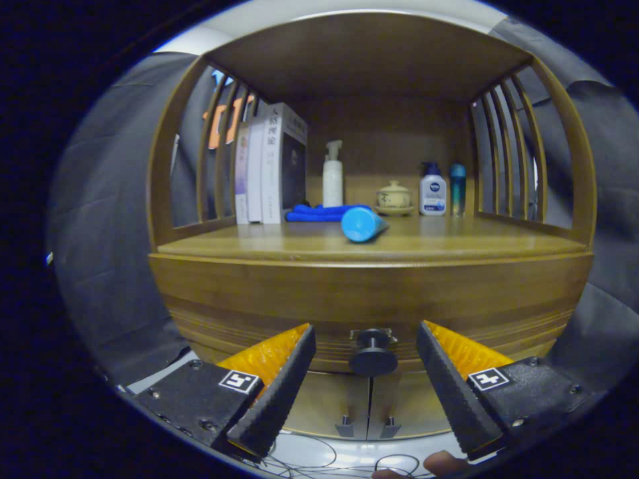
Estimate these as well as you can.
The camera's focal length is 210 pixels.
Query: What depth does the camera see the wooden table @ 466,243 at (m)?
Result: 0.162 m
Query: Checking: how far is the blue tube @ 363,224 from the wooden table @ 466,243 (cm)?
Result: 9.8 cm
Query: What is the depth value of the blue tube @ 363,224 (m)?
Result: 0.185 m
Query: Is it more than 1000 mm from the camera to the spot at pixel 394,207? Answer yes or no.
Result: no
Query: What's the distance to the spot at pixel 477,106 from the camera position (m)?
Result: 0.315 m
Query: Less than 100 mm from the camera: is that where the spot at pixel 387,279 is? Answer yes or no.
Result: no
